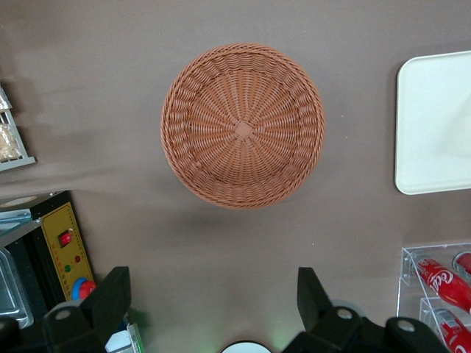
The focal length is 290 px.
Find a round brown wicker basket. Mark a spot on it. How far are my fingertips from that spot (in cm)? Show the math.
Where the fingertips would meet: pixel (216, 271), depth ≈ 16.3 cm
Round brown wicker basket: pixel (243, 126), depth ≈ 55.1 cm
Forward = object depth - fingertip depth = 55.1 - 16.3 = 38.8 cm
Right of the fingertips ≈ 2.3 cm
Down from the fingertips ≈ -15.6 cm
Straight-line distance = sqrt(forward^2 + right^2 + down^2) = sqrt(38.8^2 + 2.3^2 + (-15.6)^2) = 41.9 cm
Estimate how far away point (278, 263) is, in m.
0.632
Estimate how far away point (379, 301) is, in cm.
65.3
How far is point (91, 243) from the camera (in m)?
0.621
